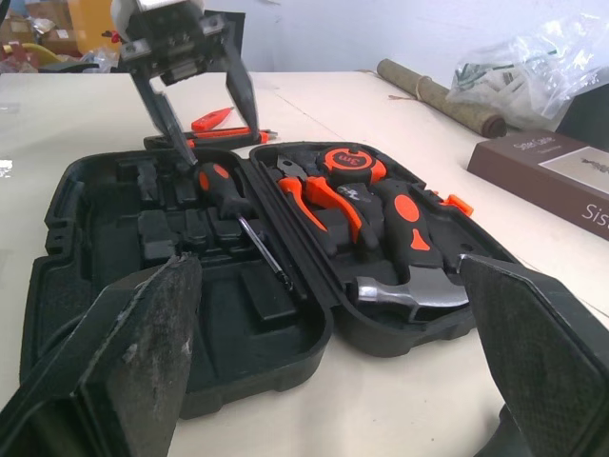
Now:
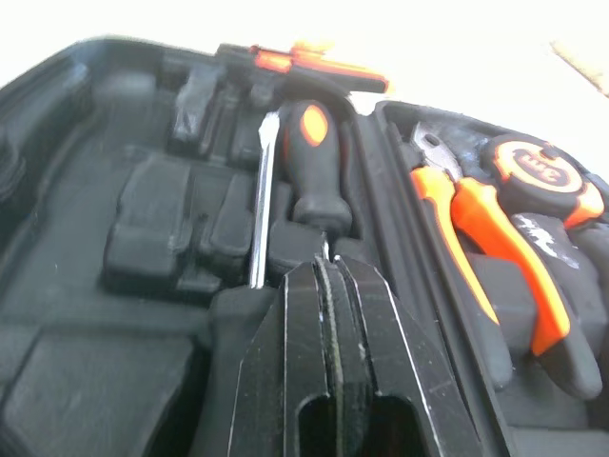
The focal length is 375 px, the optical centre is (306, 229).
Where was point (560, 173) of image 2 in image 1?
[360, 159]
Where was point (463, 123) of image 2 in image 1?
[305, 147]
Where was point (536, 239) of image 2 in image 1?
[349, 195]
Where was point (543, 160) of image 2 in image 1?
[351, 155]
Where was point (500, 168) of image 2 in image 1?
[327, 166]
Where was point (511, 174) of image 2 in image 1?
[333, 167]
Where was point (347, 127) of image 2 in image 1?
[237, 169]
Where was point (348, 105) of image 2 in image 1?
[236, 156]
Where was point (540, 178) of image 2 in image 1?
[348, 165]
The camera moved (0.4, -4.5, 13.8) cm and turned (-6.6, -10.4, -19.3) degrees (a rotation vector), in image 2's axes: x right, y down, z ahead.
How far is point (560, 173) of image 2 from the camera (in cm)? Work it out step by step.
Same point in image 1: (360, 159)
Lens distortion: small
With the camera's turn undone = (360, 159) rotated by (6.6, 10.4, 19.3) degrees = (463, 145)
Shift in x = 463 - 560 = -97 px
Pixels from centre = 463 - 306 = 157 px
Depth = (focal length × move right - pixels from centre × move ahead) / shift = (375 × 0.4 - 157 × 13.8) / (-97) = (150 - 2166.6) / (-97) = -2016.6 / (-97) = 20.8 cm
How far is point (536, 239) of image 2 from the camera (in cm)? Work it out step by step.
Same point in image 1: (349, 195)
Lens distortion: small
With the camera's turn undone = (349, 195) rotated by (6.6, 10.4, 19.3) degrees = (437, 178)
Shift in x = 437 - 536 = -99 px
Pixels from centre = 437 - 306 = 131 px
Depth = (focal length × move right - pixels from centre × move ahead) / shift = (375 × 0.4 - 131 × 13.8) / (-99) = (150 - 1807.8) / (-99) = -1657.8 / (-99) = 16.7 cm
